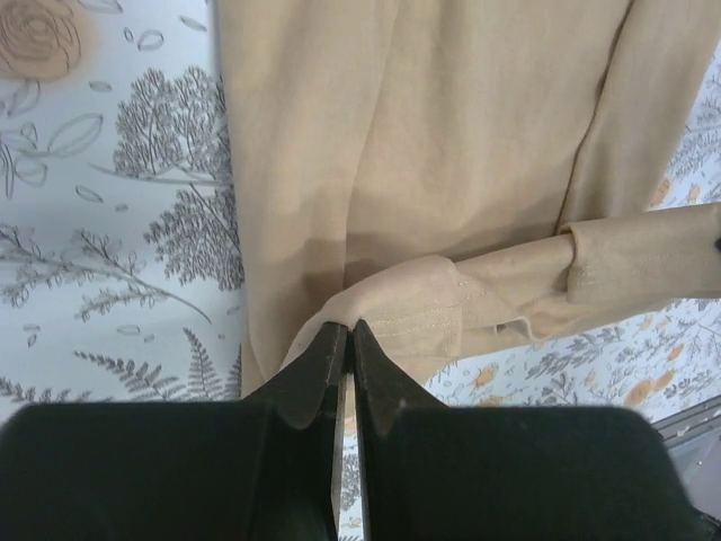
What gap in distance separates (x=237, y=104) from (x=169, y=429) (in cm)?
14.8

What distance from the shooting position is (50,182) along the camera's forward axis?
0.150m

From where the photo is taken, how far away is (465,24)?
0.598ft

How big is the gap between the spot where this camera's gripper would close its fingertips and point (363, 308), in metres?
0.009

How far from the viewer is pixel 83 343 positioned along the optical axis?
180mm

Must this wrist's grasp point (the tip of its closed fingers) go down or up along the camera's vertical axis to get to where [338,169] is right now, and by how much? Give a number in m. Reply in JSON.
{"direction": "up", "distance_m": 0.062}

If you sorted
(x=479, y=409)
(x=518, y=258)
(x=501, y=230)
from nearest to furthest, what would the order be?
1. (x=479, y=409)
2. (x=518, y=258)
3. (x=501, y=230)

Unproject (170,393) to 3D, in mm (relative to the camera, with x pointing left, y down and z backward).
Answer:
(86, 57, -209)

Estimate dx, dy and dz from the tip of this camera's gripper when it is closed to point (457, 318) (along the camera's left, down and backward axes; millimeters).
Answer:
(-45, 0, -33)

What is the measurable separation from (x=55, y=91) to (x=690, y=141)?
0.356 meters

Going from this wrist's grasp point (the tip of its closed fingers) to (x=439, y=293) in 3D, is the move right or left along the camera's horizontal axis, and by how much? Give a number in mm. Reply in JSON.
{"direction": "right", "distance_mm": 36}

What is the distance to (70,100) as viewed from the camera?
142mm

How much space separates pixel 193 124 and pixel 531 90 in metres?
0.160

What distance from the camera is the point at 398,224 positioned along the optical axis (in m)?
0.217

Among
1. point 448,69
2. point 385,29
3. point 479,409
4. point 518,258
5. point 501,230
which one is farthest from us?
point 501,230

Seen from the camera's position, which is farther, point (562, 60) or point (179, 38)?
point (562, 60)

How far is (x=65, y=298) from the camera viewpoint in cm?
16.9

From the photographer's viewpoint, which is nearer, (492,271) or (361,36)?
(361,36)

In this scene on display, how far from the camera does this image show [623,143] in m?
0.248

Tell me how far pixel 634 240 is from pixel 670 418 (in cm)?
43.3

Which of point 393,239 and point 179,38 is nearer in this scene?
point 179,38

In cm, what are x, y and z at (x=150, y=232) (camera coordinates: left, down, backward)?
(7.9, -1.6, -17.2)

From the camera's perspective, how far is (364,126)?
183 millimetres

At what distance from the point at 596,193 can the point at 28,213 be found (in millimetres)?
279

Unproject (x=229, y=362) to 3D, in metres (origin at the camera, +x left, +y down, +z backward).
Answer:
(0.060, 0.043, -0.215)

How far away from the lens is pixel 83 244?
0.163 metres

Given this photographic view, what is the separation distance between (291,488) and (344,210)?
0.511 ft
